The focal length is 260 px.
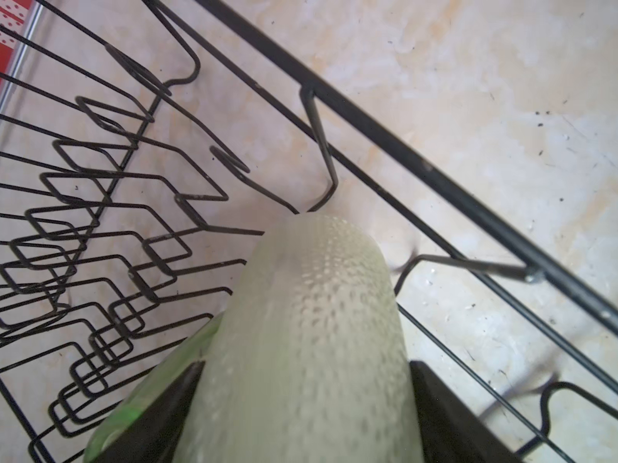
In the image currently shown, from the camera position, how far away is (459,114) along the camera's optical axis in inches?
6.71

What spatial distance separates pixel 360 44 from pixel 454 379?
0.754ft

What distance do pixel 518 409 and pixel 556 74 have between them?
19.9cm

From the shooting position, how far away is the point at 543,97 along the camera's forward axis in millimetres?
158

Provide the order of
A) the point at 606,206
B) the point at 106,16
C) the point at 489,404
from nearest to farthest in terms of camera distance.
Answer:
the point at 606,206 < the point at 489,404 < the point at 106,16

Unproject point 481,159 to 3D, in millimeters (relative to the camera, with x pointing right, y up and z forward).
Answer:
(111, 43, 169)

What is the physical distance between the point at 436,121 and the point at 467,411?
0.160m

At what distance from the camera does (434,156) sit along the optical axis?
0.176 metres

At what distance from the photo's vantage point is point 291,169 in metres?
0.203

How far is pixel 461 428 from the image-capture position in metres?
0.065

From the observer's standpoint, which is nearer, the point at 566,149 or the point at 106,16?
the point at 566,149

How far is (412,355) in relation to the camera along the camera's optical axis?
7.42 inches

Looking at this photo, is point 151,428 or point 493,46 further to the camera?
point 493,46

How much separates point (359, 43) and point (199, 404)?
0.213 meters

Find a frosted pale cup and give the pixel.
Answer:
[312, 313]

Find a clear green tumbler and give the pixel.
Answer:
(167,365)

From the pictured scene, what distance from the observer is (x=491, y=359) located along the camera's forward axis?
175 millimetres

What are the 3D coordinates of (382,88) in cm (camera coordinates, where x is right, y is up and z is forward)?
(5.1, 9.4, 18.2)

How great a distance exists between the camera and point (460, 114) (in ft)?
0.559
